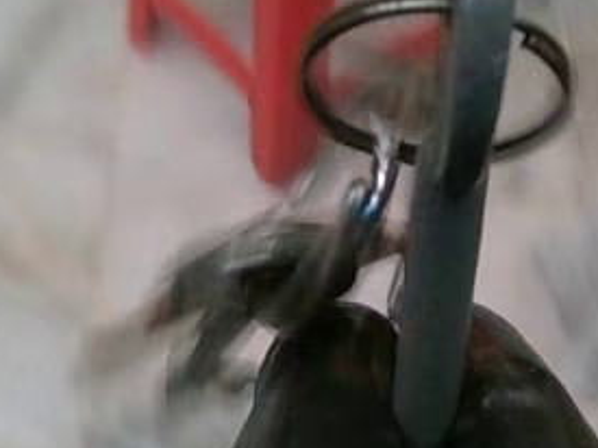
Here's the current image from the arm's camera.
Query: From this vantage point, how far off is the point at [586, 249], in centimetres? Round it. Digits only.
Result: 101
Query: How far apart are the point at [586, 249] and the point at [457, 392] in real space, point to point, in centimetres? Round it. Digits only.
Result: 100
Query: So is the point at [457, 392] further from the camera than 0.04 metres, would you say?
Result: Yep.
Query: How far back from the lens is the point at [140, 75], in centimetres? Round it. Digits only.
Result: 112
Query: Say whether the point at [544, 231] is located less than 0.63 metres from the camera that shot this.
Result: Nope.
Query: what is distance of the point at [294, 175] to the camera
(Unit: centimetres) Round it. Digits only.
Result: 101
